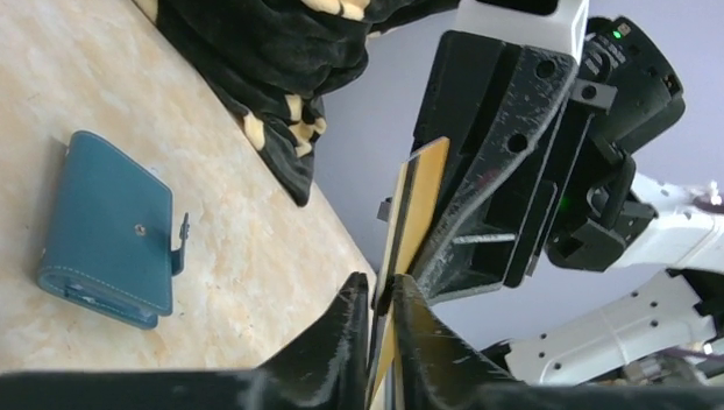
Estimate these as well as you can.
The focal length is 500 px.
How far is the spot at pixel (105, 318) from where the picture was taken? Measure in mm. 280 mm
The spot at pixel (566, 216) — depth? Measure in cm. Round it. 31 cm
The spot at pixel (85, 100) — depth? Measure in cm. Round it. 35 cm
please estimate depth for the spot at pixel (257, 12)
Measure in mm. 486 mm
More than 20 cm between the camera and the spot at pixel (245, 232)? yep
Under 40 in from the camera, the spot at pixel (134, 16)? yep
